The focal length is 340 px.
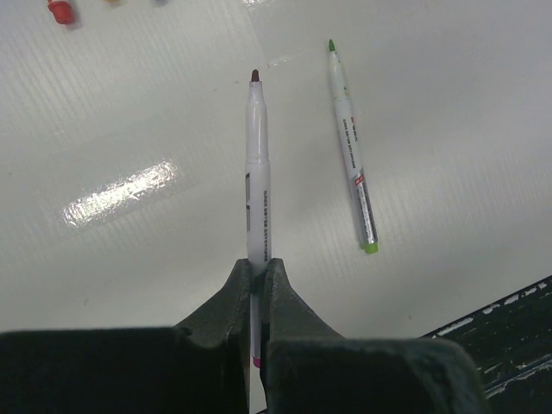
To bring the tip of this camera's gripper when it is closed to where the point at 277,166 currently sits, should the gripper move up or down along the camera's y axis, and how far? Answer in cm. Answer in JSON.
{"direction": "up", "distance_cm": 5.2}

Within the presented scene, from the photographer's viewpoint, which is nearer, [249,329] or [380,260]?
[249,329]

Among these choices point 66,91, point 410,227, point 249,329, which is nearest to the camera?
point 249,329

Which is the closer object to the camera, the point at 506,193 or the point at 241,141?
the point at 241,141

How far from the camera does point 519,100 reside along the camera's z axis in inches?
8.82

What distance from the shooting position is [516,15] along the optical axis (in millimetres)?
214

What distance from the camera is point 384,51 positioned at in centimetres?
20.7

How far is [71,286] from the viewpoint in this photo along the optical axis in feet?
0.675

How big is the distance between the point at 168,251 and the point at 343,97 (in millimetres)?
144

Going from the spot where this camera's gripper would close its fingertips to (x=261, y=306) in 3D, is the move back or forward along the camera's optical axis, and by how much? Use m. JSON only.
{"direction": "back", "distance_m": 0.039}

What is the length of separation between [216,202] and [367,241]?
10.0 centimetres

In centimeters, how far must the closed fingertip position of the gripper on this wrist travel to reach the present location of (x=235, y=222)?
6.9

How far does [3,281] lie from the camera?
0.656 feet

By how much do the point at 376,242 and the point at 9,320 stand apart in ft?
0.770

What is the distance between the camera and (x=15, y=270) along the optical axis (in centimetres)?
20.0

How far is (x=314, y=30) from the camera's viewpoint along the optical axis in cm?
19.9

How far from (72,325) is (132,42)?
0.176m

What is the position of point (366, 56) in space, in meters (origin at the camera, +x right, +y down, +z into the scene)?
(0.053, -0.095, 0.206)

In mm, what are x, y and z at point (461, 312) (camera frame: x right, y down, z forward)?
(134, 76, 246)

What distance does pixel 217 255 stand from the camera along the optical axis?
0.704ft

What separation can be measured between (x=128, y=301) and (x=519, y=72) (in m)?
0.296

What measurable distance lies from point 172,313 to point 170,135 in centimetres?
11.3

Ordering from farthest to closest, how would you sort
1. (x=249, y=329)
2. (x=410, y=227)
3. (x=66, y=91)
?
(x=410, y=227) → (x=66, y=91) → (x=249, y=329)

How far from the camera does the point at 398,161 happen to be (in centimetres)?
22.0

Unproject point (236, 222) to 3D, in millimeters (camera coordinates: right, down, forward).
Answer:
(-28, 8, 212)

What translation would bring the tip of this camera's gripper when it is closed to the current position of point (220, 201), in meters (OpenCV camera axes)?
(-0.029, -0.030, 0.061)

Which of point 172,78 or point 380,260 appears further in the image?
point 380,260
